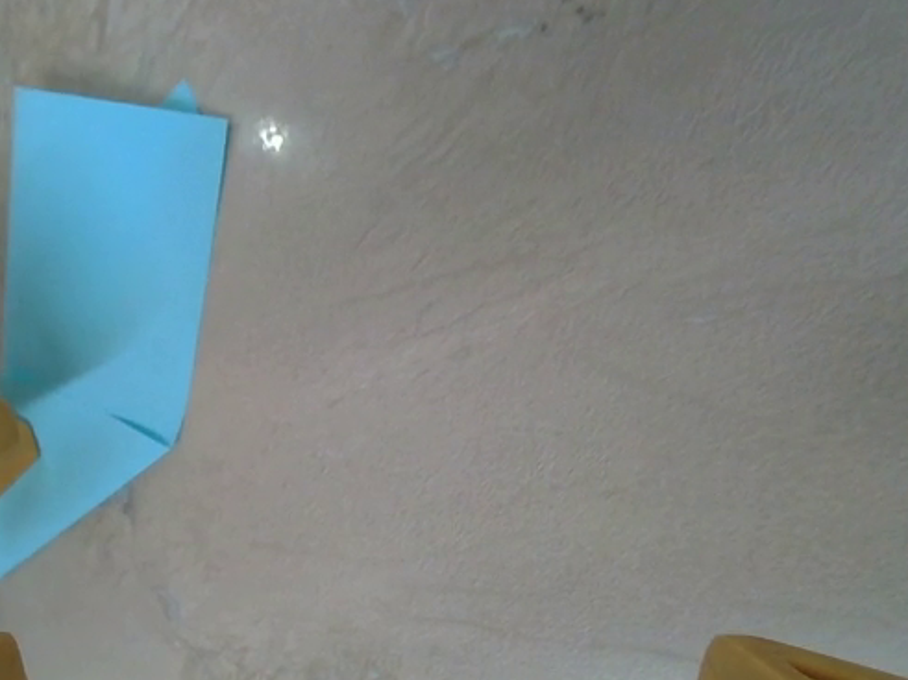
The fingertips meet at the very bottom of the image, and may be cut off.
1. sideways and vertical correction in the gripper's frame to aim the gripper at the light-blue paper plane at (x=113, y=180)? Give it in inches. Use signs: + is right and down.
-3.3, -1.2
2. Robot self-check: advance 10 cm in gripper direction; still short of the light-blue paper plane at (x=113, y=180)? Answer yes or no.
Yes.
